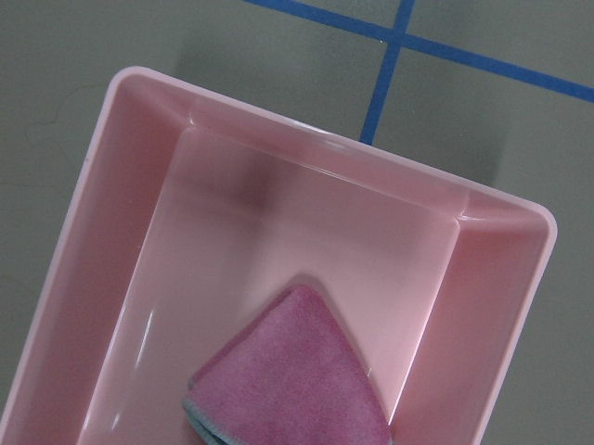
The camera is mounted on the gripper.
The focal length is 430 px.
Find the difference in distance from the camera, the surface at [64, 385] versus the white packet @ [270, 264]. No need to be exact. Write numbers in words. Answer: Not in the image
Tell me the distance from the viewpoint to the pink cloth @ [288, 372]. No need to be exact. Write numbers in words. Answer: Twenty-nine centimetres
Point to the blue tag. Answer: Blue tag not found
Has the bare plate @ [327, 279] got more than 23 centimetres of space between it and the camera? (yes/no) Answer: No bare plate in view
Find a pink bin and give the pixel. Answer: [324, 139]
